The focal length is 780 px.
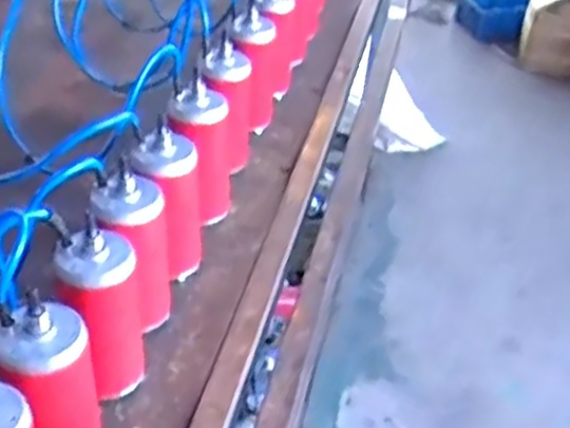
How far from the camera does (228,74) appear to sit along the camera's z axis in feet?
3.486

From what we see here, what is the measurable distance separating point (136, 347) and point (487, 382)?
1.243 metres

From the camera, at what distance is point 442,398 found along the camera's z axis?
187.0cm

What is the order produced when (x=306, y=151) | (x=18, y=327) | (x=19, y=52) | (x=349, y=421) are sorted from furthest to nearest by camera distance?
(x=349, y=421) → (x=19, y=52) → (x=306, y=151) → (x=18, y=327)

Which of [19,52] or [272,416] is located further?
[19,52]

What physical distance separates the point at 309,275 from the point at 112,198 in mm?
293

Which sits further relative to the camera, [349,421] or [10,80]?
[349,421]

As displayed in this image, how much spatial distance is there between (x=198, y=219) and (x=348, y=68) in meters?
0.642

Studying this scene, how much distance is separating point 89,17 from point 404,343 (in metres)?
1.131

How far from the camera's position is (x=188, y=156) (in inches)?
34.06

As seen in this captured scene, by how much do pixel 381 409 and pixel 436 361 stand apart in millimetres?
213

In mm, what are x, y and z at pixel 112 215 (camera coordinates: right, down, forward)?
(-177, 1, 793)

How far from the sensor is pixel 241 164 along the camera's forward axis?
1183mm

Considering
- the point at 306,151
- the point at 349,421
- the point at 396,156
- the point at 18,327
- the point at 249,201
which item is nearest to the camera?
the point at 18,327

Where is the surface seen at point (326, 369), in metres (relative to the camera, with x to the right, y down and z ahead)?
(0.100, 0.371, 1.852)

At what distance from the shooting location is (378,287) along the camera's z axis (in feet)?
6.983

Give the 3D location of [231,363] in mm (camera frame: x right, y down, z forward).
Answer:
(-60, 167, 867)

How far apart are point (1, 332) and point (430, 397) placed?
142.4cm

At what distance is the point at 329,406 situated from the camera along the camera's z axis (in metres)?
1.811

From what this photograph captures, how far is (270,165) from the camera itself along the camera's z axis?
46.51 inches

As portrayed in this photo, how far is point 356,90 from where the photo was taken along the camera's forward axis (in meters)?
2.537

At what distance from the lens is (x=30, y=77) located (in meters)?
1.488

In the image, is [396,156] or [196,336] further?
[396,156]
